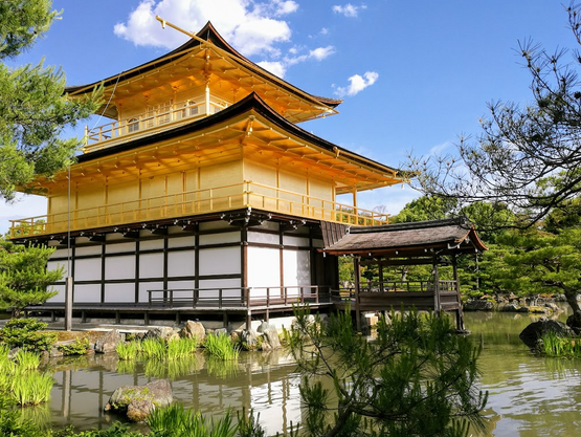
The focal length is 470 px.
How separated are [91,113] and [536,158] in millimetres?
7147

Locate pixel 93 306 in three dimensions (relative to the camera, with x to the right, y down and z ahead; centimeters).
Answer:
(-813, 363, 1928)

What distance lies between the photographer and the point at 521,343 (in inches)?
571

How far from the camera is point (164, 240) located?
60.2 ft

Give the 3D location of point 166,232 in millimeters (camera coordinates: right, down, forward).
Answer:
(-4813, 528, 18218)

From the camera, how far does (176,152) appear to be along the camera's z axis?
57.9 ft

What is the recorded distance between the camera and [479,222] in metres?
6.05

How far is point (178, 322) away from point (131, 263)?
4164 millimetres

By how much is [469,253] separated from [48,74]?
45.6 ft

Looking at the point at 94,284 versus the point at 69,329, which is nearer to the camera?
the point at 69,329

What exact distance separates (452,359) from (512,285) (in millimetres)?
13187

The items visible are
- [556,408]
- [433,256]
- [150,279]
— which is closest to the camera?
[556,408]

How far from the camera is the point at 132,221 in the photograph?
18.1 meters

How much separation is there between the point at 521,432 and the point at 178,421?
177 inches

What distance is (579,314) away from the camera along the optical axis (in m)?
14.9

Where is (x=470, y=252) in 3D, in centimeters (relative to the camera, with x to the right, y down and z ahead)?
(618, 115, 1625)

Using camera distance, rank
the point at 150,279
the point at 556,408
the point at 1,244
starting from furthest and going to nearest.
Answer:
the point at 1,244, the point at 150,279, the point at 556,408

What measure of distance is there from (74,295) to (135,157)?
296 inches

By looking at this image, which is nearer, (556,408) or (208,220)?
(556,408)

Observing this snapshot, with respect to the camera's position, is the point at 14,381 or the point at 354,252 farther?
the point at 354,252

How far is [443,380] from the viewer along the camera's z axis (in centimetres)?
369

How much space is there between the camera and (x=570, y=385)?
887 cm

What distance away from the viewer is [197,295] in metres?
16.9
